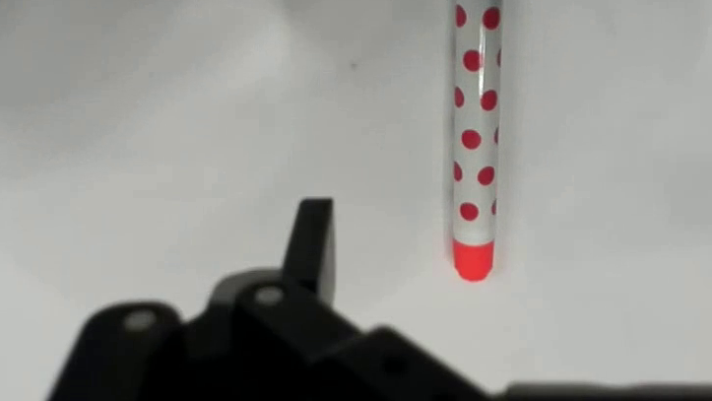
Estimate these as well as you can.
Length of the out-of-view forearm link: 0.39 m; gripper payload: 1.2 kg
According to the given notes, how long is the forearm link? 0.39 m
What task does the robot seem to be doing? Possibly reaching for a pen-like object
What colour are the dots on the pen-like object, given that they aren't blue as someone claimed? Red
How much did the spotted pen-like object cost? The photo can't show what it cost.
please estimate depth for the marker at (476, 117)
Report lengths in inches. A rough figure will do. 11
